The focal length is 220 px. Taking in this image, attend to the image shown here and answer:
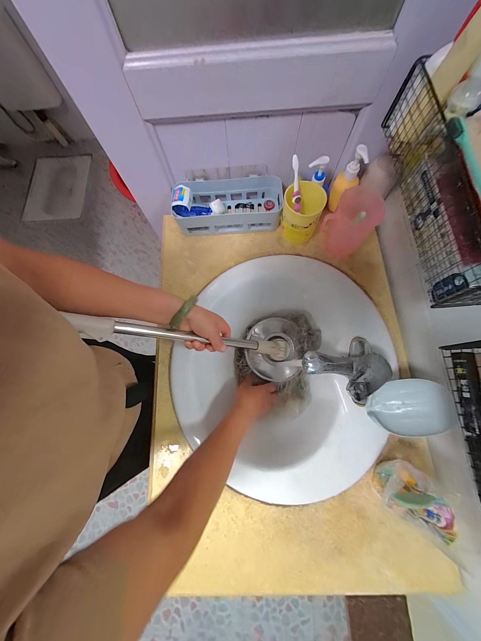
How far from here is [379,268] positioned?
18.85 inches

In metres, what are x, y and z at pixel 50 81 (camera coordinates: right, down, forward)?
(-0.982, -1.233, 1.151)

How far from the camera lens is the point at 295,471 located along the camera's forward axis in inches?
15.72

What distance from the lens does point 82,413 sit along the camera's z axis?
21.4cm

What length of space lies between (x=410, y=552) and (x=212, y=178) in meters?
0.81

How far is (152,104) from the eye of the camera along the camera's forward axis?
14.62 inches

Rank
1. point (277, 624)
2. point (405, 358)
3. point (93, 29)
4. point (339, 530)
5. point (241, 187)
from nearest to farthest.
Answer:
1. point (93, 29)
2. point (339, 530)
3. point (405, 358)
4. point (241, 187)
5. point (277, 624)

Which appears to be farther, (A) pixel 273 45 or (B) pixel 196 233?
(B) pixel 196 233

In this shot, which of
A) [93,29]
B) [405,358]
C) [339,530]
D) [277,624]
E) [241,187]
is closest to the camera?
[93,29]

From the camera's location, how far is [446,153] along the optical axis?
10.19 inches

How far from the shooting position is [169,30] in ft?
1.08

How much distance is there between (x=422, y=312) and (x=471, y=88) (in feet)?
1.04

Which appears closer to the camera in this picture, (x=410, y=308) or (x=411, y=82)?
(x=411, y=82)

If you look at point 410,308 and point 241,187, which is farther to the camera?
point 241,187

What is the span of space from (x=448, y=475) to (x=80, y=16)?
836 mm

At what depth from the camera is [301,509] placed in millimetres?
397

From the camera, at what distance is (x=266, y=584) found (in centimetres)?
36.9

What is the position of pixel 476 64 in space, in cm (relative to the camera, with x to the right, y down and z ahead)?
(25.4, -27.6, 24.0)

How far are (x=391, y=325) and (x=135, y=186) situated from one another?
2.193 feet

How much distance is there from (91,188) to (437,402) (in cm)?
206.2

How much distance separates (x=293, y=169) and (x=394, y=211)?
0.824 ft

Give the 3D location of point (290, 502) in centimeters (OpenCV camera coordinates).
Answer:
(8.9, 32.2, 39.5)

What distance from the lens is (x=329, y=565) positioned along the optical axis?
0.37 metres
